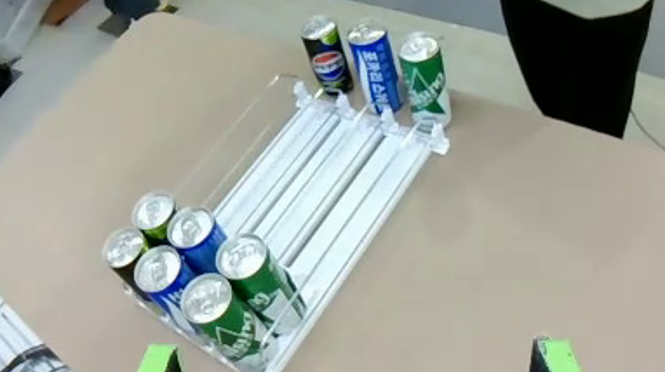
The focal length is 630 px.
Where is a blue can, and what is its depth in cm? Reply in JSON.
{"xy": [194, 232], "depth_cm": 61.6}
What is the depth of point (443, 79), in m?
0.772
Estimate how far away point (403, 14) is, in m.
2.464
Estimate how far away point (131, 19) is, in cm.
287.2
